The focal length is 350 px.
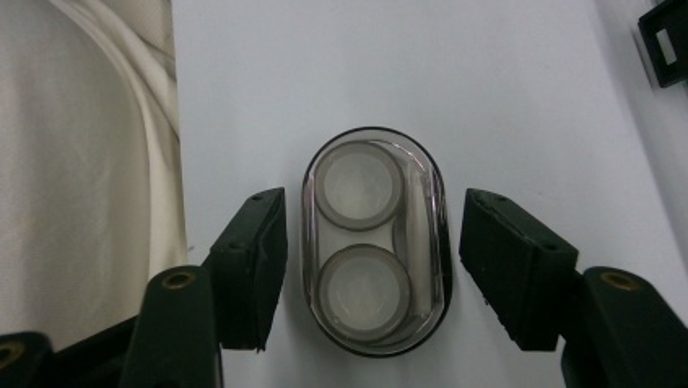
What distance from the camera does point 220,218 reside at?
0.118 metres

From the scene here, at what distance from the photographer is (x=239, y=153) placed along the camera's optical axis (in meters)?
0.123

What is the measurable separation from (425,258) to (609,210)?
6.9cm

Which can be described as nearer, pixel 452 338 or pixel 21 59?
pixel 452 338

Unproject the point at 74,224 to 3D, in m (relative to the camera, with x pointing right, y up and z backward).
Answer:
(-0.098, -0.011, -0.128)

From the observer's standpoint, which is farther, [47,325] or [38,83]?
[38,83]

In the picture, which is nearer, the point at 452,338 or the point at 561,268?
the point at 561,268

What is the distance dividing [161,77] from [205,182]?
0.113m

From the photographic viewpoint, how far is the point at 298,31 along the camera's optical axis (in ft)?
0.433

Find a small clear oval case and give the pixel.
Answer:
(374, 242)

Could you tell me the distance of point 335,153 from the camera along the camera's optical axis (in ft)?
0.332

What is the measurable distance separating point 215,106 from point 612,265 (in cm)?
14.4

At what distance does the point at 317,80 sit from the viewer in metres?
0.128

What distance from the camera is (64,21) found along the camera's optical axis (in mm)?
169

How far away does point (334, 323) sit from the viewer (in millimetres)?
97

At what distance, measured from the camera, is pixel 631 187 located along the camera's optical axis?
0.119m

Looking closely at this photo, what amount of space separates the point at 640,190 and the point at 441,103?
0.239 ft

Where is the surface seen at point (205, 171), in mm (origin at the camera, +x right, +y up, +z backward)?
(-48, 8, -122)
